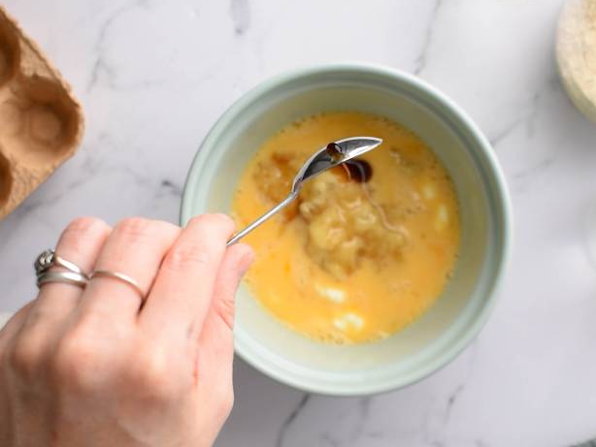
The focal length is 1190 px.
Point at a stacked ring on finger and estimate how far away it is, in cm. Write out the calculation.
Position in the image: (57, 275)
Edge pixels: (34, 263), (88, 279)
Span in the image = √((88 − 34)² + (279 − 263)²) = 56 px
Real span ≈ 2.2 cm
Distance from the camera = focal length × real span / span in the image = 1190 × 2.2 / 56 = 46.8 cm
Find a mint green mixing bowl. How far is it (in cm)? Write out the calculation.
Position in the image: (475, 215)
Edge pixels: (314, 67), (413, 381)
Span in the image = √((413 − 314)² + (381 − 67)²) = 329 px
Real span ≈ 16.3 cm
Distance from the camera = focal length × real span / span in the image = 1190 × 16.3 / 329 = 59.0 cm
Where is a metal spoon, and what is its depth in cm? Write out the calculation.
Position in the image: (314, 170)
Edge pixels: (226, 243), (374, 137)
Span in the image = √((374 − 226)² + (243 − 137)²) = 182 px
Real span ≈ 9.0 cm
Distance from the camera = focal length × real span / span in the image = 1190 × 9.0 / 182 = 58.8 cm
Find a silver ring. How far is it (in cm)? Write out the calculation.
Position in the image: (120, 278)
Edge pixels: (95, 271), (145, 292)
Span in the image = √((145 − 95)² + (292 − 271)²) = 54 px
Real span ≈ 2.1 cm
Distance from the camera = focal length × real span / span in the image = 1190 × 2.1 / 54 = 46.3 cm
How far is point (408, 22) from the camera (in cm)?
62.6
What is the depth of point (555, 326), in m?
0.635
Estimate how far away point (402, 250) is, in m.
0.620
